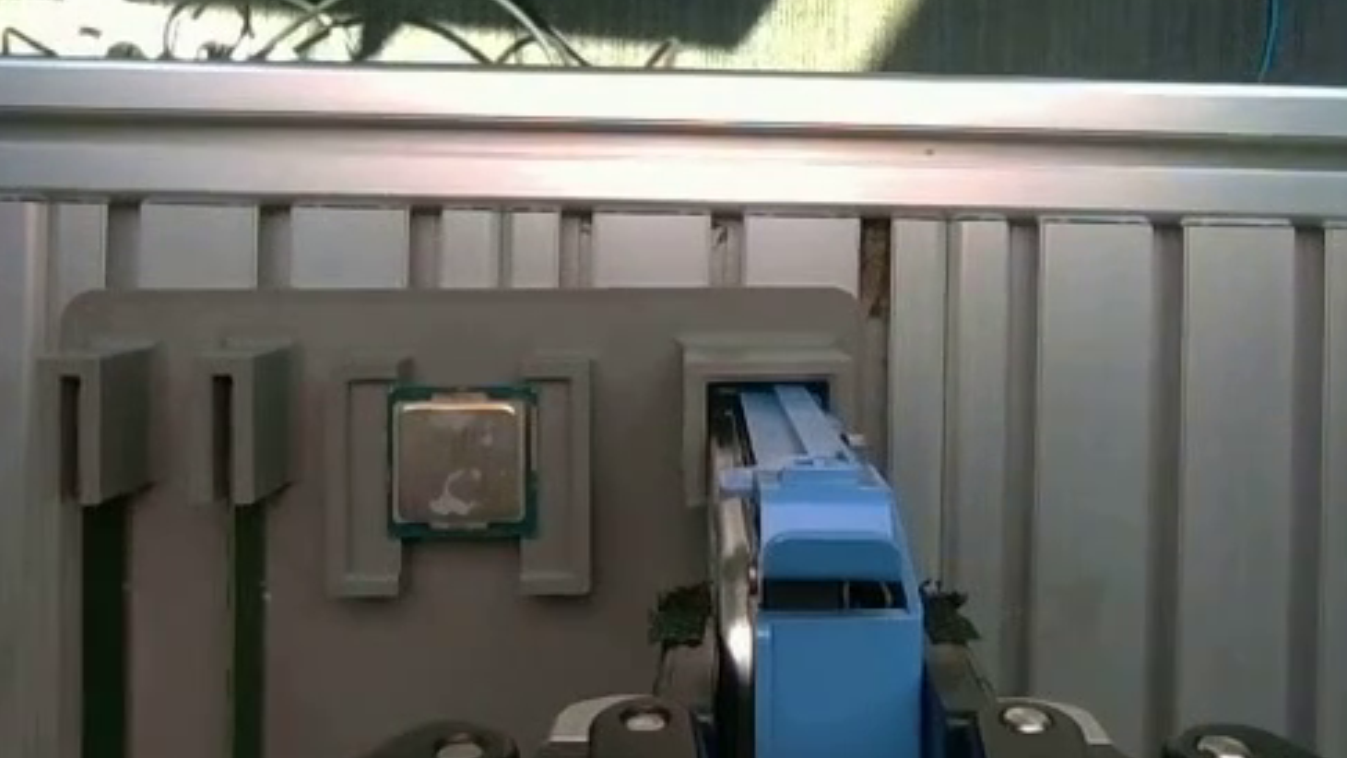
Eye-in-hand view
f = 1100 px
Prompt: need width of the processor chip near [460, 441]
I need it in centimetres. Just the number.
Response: 3.4

